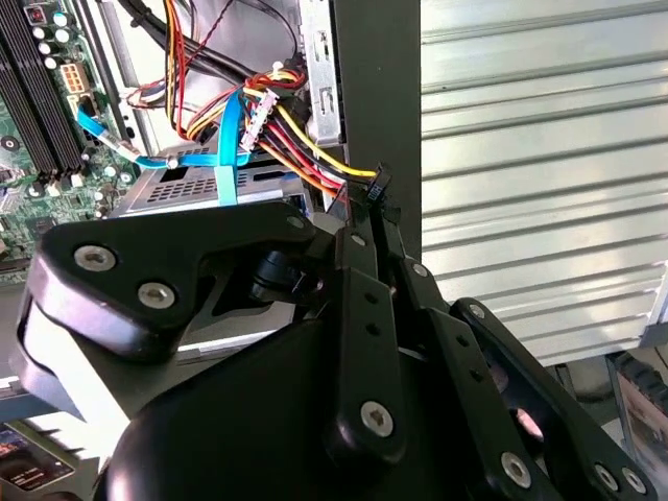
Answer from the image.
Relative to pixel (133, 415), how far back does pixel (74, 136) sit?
~0.252 meters

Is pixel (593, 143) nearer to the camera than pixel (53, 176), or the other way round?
pixel (53, 176)

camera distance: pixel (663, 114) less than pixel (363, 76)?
nope

